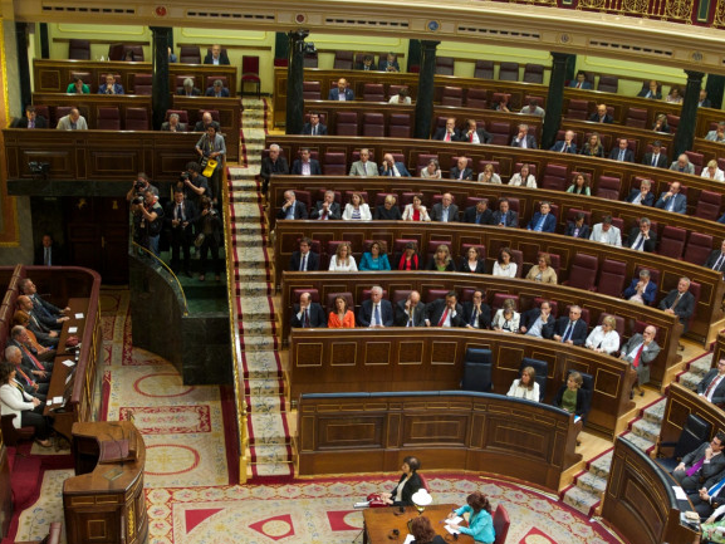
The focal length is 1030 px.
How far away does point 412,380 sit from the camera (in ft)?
39.7

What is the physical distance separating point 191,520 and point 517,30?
955cm

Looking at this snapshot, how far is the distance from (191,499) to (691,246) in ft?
24.3

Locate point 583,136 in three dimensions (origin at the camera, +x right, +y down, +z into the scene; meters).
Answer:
(3.63, -2.21, 16.94)

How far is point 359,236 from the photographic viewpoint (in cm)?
1339

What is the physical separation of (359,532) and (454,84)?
34.2ft

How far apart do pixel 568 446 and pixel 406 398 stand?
1854mm

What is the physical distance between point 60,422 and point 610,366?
586cm

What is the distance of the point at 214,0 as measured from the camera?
615 inches

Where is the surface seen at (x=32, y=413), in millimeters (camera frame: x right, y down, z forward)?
(-3094, 1342, 9801)

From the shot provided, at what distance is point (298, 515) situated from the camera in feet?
34.8

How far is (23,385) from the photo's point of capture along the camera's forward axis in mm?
10052

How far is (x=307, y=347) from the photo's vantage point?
1171 cm

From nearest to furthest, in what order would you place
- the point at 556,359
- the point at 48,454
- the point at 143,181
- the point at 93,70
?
the point at 48,454 → the point at 556,359 → the point at 143,181 → the point at 93,70

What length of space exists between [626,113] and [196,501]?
35.7 ft

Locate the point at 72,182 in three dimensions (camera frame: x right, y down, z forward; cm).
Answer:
(-412, -125, 1515)

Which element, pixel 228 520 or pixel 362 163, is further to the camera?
pixel 362 163

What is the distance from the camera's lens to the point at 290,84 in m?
16.6

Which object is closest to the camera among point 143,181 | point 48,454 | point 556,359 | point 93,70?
point 48,454

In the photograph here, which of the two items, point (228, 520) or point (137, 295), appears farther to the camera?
point (137, 295)

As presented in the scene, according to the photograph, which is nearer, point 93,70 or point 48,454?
point 48,454

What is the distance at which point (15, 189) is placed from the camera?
1499cm

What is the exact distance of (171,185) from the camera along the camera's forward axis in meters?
15.4
